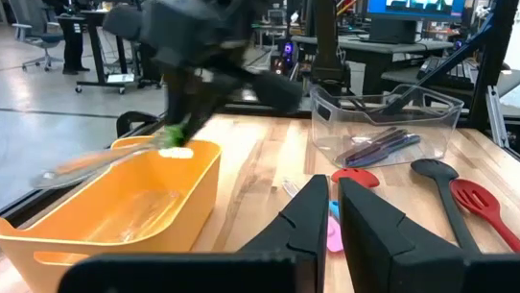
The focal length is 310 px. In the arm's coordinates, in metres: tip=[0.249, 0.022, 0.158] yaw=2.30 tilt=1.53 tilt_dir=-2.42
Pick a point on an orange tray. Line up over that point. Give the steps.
Orange tray: at (139, 211)
Where the gripper would land: below the image
Gap right in the image ≈ -0.210 m
Gap up in the image ≈ 0.226 m
Image right, in the arm's axes = (cos(yaw), sin(yaw)) = (cos(2.30), sin(2.30)) = (-0.666, 0.746)
Image up, in the arm's axes = (-sin(yaw), cos(yaw)) = (-0.746, -0.666)
Move = gap right × image right + gap up × image up = -0.210 × (-0.666, 0.746) + 0.226 × (-0.746, -0.666) = (-0.029, -0.307) m
Goal = tip + move = (0.249, 0.022) + (-0.029, -0.307) = (0.220, -0.285) m
Length of the move = √((-0.029)² + (-0.307)²) = 0.308 m
Already lined up (within 0.02 m)? 0.308 ≥ 0.02, so no
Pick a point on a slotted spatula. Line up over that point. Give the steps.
Slotted spatula: at (473, 197)
Where the gripper would land: below the image
Gap right in the image ≈ 0.240 m
Gap up in the image ≈ 0.279 m
Image right, in the arm's axes = (cos(yaw), sin(yaw)) = (cos(2.30), sin(2.30)) = (-0.666, 0.746)
Image up, in the arm's axes = (-sin(yaw), cos(yaw)) = (-0.746, -0.666)
Move = gap right × image right + gap up × image up = 0.240 × (-0.666, 0.746) + 0.279 × (-0.746, -0.666) = (-0.368, -0.007) m
Goal = tip + move = (0.249, 0.022) + (-0.368, -0.007) = (-0.119, 0.015) m
Length of the move = √((-0.368)² + (-0.007)²) = 0.368 m
Already lined up (within 0.02 m)? 0.368 ≥ 0.02, so no
